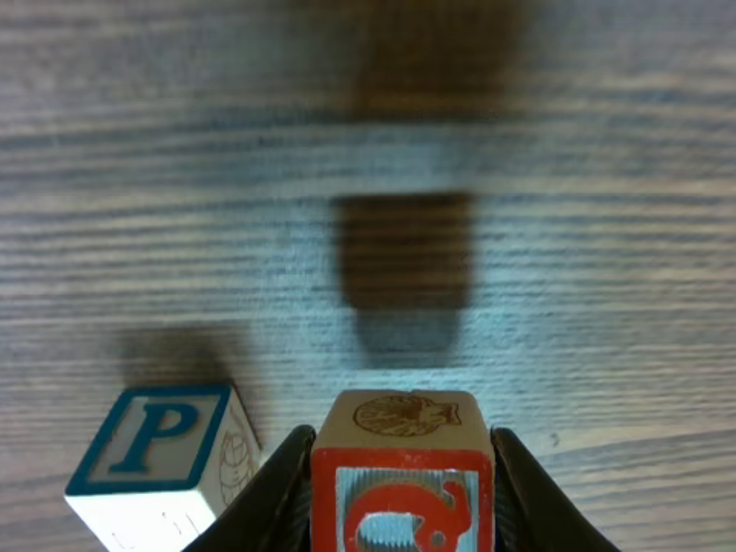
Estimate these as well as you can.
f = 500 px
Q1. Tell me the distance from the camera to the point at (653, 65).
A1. Somewhere near 7.9 cm.

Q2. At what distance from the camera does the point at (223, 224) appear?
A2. 10.2 cm, roughly.

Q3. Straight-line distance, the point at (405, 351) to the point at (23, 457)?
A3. About 12.0 cm, straight-line.

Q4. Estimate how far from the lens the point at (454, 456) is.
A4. Somewhere near 7.6 cm.

